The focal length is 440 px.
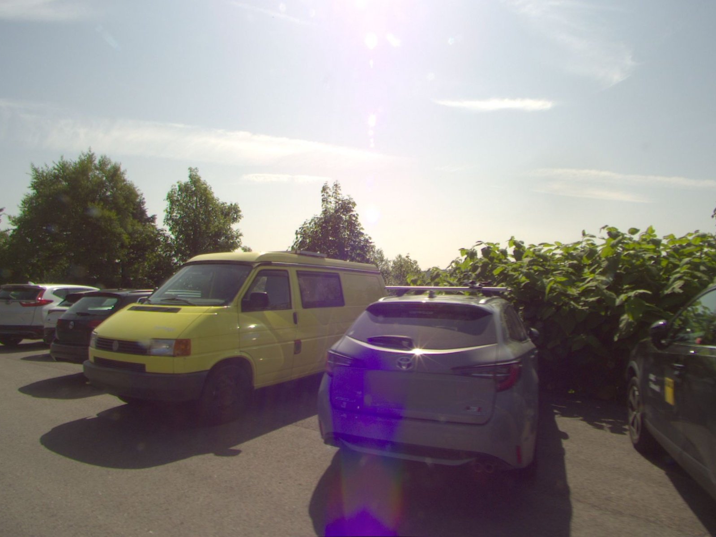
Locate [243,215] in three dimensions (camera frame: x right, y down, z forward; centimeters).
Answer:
(-707, -310, 2726)

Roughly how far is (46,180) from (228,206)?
29.8 ft

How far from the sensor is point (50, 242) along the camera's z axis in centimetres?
2424

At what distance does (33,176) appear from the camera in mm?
22585

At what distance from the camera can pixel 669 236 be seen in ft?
23.1

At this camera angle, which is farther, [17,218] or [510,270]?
[17,218]

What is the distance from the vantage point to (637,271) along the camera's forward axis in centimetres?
652

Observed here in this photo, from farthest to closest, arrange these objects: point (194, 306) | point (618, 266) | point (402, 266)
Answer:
point (402, 266), point (618, 266), point (194, 306)

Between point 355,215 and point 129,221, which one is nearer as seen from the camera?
point 355,215

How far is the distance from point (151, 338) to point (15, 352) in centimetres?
810

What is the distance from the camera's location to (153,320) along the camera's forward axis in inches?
189

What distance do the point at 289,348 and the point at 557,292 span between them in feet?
15.5

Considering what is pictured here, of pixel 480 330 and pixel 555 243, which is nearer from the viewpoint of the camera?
pixel 480 330

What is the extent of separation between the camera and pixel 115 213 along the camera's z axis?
23.1m

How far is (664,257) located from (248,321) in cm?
627

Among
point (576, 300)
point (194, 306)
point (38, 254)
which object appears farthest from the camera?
point (38, 254)

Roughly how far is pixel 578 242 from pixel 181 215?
21.7 meters

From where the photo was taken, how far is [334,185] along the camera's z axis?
15.3 metres

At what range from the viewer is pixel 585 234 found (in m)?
7.93

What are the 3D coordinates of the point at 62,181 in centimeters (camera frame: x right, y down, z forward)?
(-1543, -434, 2331)

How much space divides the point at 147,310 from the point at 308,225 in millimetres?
10357

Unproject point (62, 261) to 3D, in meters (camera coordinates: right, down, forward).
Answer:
(-15.91, -0.36, 23.99)

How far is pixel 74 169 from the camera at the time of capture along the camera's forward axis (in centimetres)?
2403
